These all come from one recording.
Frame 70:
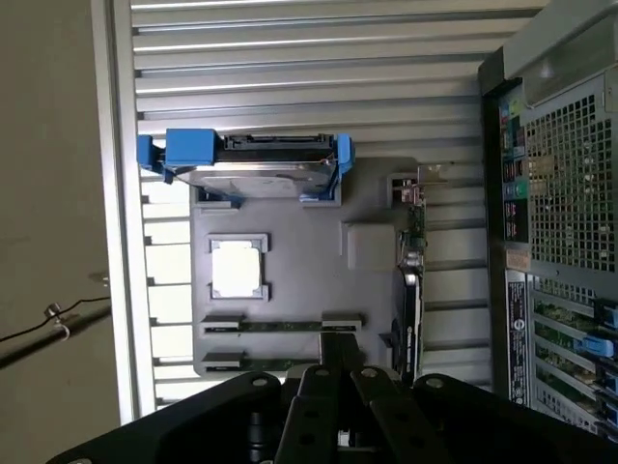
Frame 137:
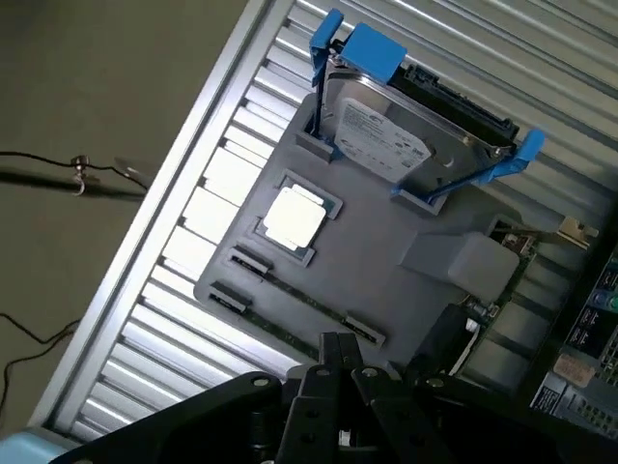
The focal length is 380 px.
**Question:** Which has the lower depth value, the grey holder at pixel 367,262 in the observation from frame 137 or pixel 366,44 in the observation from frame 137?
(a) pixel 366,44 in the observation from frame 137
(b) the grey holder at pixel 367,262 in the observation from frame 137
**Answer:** a

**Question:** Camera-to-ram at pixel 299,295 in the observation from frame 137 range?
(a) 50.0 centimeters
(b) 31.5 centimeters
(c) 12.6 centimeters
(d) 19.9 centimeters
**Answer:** b

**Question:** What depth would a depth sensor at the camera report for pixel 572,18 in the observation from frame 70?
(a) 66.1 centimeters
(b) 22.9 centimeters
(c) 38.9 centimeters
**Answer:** b

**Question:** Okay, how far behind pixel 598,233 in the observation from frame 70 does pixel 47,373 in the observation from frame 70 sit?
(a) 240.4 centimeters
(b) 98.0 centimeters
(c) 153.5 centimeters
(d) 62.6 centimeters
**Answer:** b

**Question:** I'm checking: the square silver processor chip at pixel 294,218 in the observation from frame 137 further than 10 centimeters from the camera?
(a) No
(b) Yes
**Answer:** b

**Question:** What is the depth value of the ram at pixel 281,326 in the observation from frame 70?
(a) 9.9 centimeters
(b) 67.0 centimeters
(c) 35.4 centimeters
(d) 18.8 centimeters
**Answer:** c

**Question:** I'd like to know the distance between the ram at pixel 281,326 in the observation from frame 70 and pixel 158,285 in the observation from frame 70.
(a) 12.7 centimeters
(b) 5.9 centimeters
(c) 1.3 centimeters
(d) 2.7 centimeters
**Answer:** a

